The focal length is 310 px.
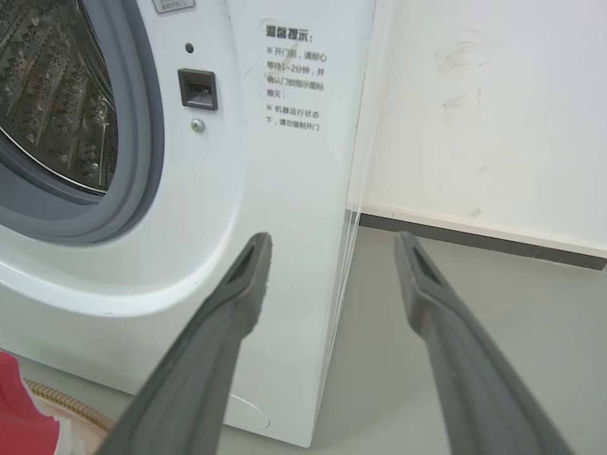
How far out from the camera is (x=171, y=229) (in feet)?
0.90

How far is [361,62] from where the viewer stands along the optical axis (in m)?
0.14

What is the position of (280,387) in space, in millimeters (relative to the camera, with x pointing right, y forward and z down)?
(-25, 346, 176)

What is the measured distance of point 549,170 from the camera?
2.274 ft

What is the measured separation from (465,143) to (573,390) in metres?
0.55

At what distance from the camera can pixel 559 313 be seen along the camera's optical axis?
2.193 feet

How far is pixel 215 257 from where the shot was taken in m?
0.25

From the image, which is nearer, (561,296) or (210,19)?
(210,19)

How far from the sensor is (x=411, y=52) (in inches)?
25.70

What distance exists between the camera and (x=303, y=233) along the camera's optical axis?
0.21 meters

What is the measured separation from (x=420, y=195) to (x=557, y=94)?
1.216 ft

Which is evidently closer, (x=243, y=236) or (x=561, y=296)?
(x=243, y=236)

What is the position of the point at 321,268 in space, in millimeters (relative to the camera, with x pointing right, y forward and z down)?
(13, 224, 29)

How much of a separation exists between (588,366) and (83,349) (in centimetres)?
87.0

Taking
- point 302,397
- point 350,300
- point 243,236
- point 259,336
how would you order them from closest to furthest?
point 243,236, point 259,336, point 302,397, point 350,300

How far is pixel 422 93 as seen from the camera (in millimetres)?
692

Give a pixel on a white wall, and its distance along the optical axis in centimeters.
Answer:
(525,114), 64.9 centimeters

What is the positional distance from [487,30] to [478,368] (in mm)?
759

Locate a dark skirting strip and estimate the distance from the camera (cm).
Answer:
[481, 239], 83.5 cm
